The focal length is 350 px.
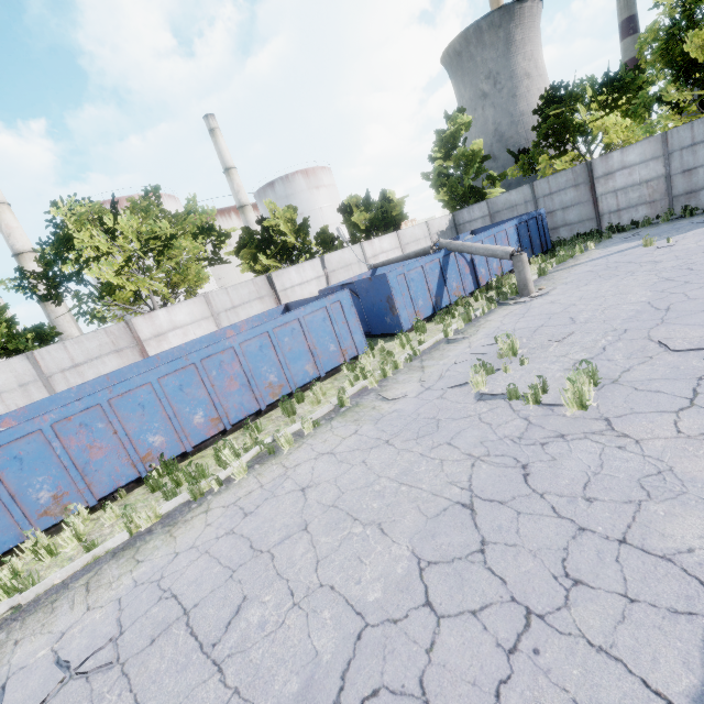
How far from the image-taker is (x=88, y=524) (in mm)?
6789

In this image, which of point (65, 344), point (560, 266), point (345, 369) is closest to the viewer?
point (345, 369)

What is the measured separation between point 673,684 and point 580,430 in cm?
291

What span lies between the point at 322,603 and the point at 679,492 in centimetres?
368

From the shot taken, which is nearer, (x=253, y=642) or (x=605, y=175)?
(x=253, y=642)

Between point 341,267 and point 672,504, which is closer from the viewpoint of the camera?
point 672,504

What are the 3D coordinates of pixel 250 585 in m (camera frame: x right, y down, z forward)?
(-1.19, 2.73, 4.11)

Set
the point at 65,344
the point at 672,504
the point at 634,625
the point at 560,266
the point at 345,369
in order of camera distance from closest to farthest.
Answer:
the point at 634,625, the point at 672,504, the point at 345,369, the point at 65,344, the point at 560,266

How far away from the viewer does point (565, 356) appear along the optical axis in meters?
6.87

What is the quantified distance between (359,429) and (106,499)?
5604 millimetres

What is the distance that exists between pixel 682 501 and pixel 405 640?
2.89 metres

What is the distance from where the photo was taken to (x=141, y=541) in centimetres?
574

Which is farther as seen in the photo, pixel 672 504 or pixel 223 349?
pixel 223 349

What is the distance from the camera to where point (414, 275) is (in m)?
12.5

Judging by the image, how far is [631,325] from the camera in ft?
23.7

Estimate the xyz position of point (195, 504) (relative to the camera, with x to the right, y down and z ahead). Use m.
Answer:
(-2.80, 2.72, 6.29)

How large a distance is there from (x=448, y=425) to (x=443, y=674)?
3632mm

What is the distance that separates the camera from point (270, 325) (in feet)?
30.8

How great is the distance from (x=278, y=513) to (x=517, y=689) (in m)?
3.58

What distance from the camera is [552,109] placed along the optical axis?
21.1m

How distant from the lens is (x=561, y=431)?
484 centimetres

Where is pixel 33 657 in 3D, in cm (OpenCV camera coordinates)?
(-379, 363, 419)

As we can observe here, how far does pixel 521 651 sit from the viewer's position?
2645 millimetres
